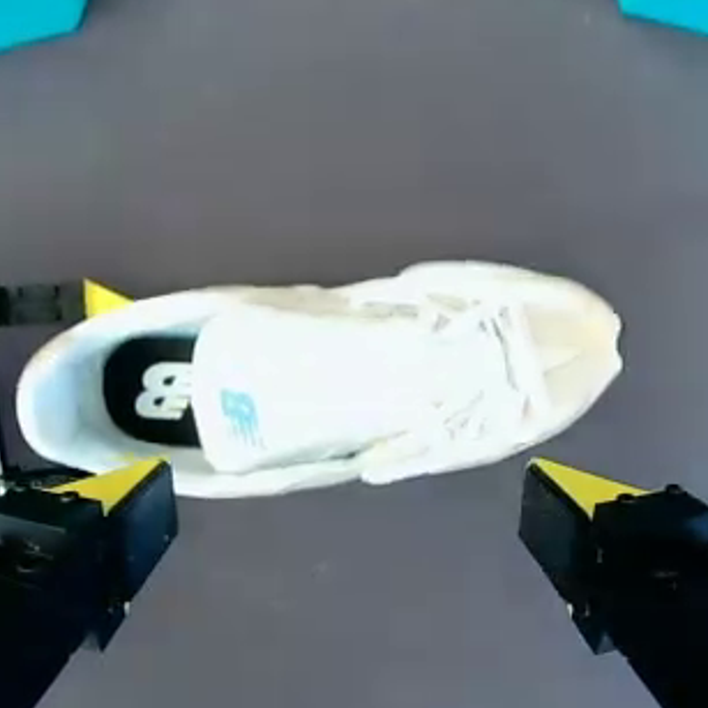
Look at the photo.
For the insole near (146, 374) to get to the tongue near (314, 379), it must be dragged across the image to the right.
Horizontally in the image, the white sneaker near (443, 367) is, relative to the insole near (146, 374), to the right.
